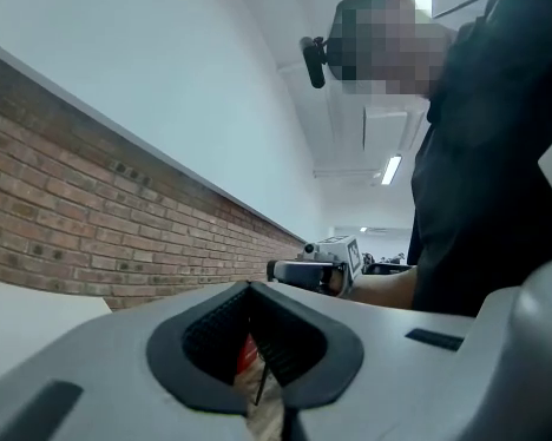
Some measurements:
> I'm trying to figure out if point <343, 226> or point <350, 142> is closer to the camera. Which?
Comparing point <343, 226> with point <350, 142>, the nearer to the camera is point <350, 142>.
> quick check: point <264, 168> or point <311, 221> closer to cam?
From the camera's viewpoint, the closer of point <264, 168> and point <311, 221> is point <264, 168>.
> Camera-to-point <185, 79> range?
Point <185, 79> sits 0.63 m from the camera.
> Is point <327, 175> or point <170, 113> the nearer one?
Of point <327, 175> and point <170, 113>, the camera is closer to point <170, 113>.
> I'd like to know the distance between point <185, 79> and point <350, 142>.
Measured in 3D, the distance from point <185, 79> to point <350, 142> is 3.19 m.
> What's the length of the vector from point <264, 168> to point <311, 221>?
Point <264, 168> and point <311, 221> are 2.32 m apart.
